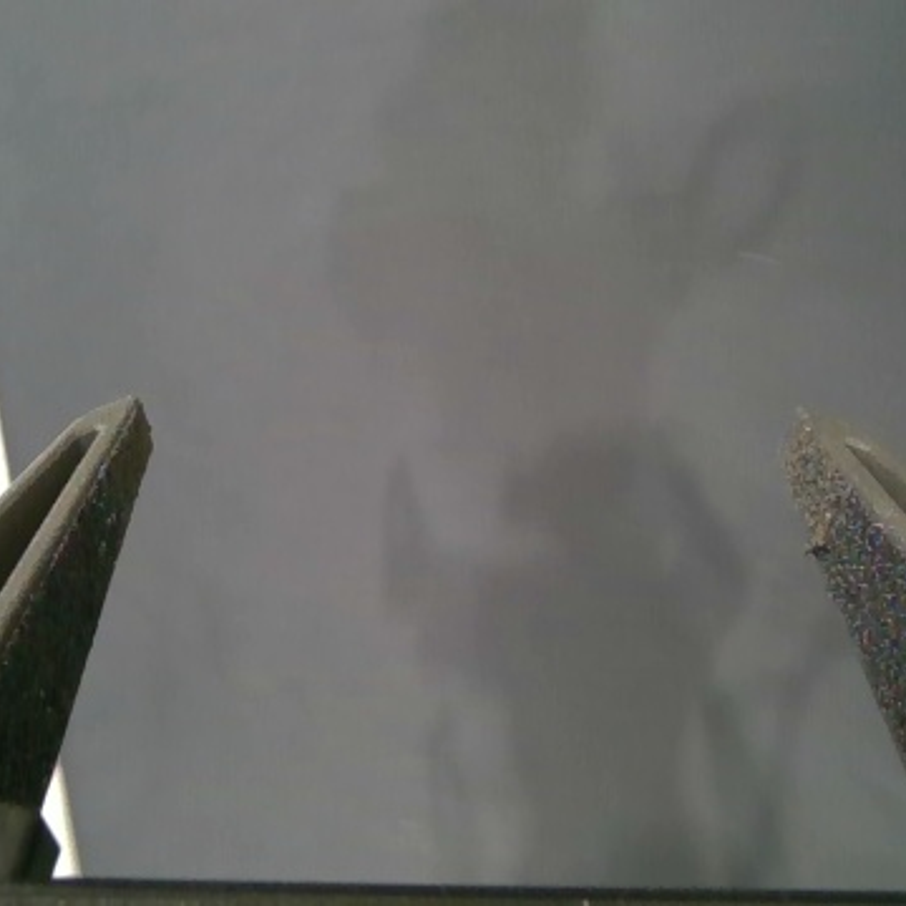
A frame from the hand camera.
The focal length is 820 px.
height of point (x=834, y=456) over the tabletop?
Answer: ~19.6 cm
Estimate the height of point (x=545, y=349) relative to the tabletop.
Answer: ~0.0 cm
